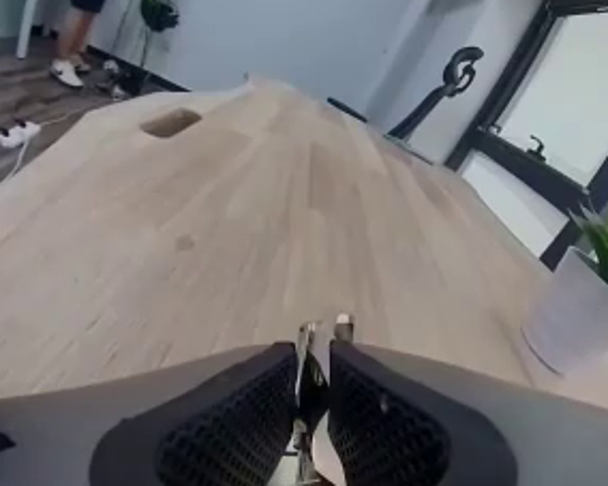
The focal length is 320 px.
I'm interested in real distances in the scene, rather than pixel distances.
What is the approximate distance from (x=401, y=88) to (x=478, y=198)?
1501 millimetres

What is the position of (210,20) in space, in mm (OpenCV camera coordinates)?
(-726, -1697, 2070)

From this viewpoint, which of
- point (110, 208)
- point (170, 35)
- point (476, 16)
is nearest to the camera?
point (110, 208)

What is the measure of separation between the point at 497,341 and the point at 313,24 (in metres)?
2.481

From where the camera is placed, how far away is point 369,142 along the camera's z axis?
726mm

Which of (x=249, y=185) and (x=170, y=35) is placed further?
(x=170, y=35)

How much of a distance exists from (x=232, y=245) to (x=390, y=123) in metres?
2.057

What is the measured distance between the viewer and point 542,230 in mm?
937

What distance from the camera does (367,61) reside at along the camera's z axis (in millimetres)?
2194

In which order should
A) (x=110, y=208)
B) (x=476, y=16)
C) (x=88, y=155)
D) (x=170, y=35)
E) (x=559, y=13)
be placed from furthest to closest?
(x=170, y=35), (x=476, y=16), (x=559, y=13), (x=88, y=155), (x=110, y=208)

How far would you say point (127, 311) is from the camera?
145 millimetres

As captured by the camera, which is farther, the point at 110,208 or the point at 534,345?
the point at 534,345

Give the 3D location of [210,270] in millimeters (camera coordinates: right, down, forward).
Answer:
(-56, 18, 193)

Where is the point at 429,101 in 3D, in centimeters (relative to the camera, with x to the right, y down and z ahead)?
(47.7, -51.9, 109.5)

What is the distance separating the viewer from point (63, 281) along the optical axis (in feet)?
0.448

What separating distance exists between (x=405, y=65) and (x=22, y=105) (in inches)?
91.18

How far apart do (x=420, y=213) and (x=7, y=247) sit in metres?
0.471

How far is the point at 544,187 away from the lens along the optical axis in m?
0.947

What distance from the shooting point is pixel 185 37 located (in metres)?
2.139

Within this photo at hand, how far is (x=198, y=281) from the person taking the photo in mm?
181

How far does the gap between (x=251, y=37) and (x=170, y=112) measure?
2294mm

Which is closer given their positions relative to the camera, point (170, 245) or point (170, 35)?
point (170, 245)

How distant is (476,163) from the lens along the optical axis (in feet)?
4.747
